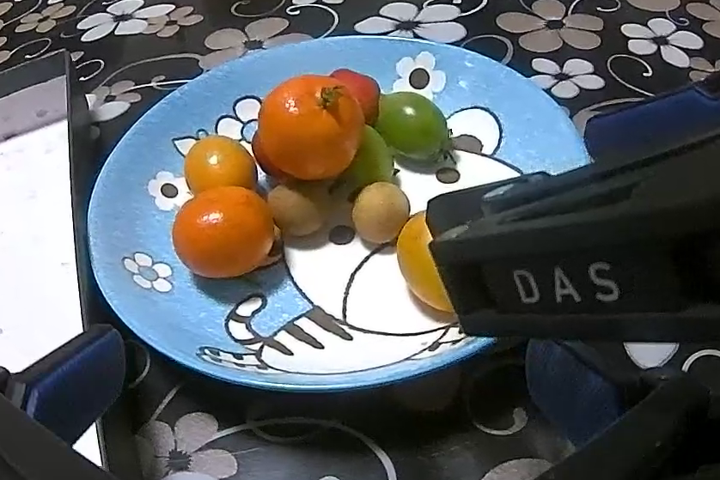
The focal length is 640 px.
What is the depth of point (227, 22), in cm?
44.2
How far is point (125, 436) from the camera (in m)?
0.198
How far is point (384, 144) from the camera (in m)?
0.277
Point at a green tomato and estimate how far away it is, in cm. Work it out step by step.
Position in the image: (411, 123)
Edges: (412, 92), (412, 159)
Size in the image = 159 - 92 = 67 px
Physical size ≈ 3.1 cm
Depth = focal length * physical size / size in the image = 640 * 3.1 / 67 = 29.6 cm
